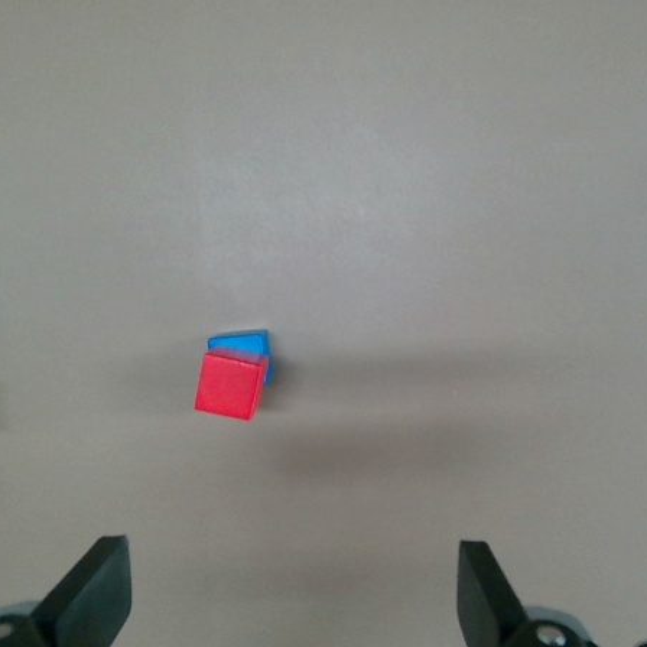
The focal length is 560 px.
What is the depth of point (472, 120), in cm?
52.7
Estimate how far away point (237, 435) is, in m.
0.568
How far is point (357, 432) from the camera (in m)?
0.567
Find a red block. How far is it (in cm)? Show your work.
Position in the image: (231, 383)
Opposite edges: (224, 415), (237, 352)
Size in the image = √((237 − 224)² + (415 − 352)²) = 64 px
Physical size ≈ 5.4 cm
Depth = focal length × physical size / size in the image = 560 × 5.4 / 64 = 47.2 cm
